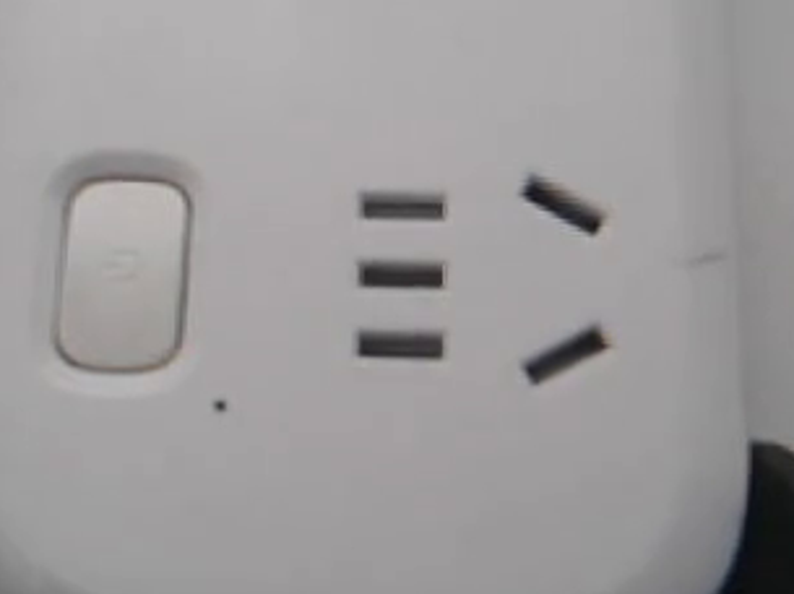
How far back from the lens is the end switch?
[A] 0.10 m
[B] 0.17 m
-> [A]
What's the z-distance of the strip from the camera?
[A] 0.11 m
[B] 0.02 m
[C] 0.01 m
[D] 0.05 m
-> [A]
